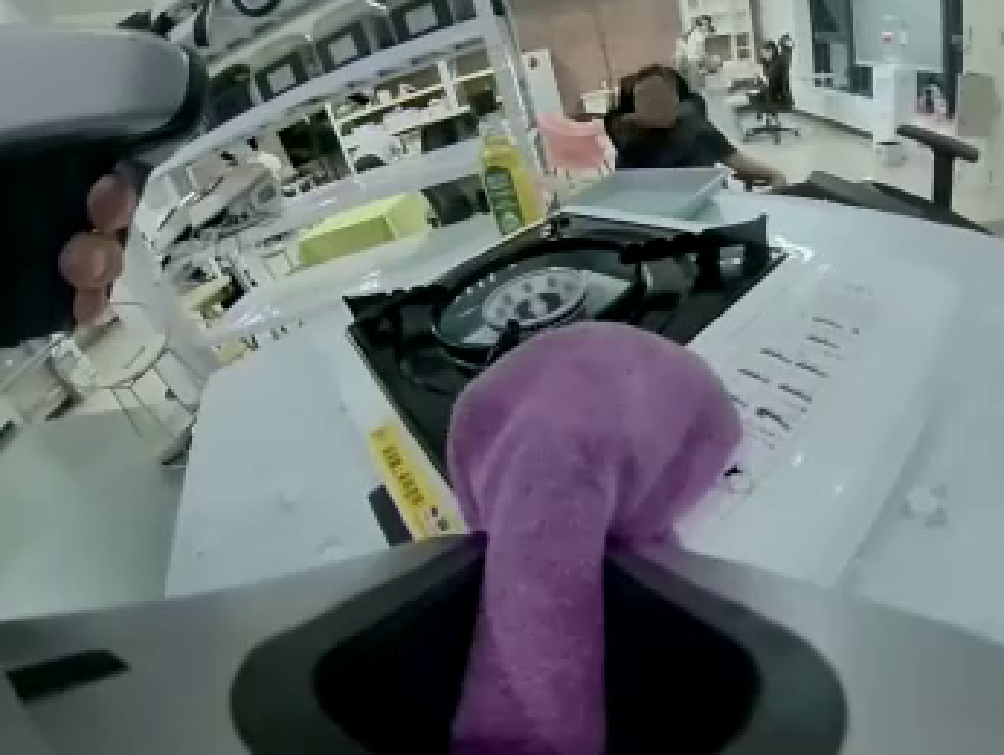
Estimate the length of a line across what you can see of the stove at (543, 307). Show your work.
Physical size ≈ 19.0 cm
Edges: (384, 390), (688, 232)
Apparent size = √((688 − 384)² + (390 − 232)²) = 343 px
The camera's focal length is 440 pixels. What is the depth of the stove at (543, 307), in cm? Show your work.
Depth = focal length × physical size ÷ apparent size = 440 × 19.0 ÷ 343 = 24.4 cm
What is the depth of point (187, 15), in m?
1.130
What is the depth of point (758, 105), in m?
4.248
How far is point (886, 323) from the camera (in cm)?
16.2
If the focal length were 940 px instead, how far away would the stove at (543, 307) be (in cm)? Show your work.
Depth = focal length × physical size ÷ apparent size = 940 × 19.0 ÷ 343 = 52.1 cm
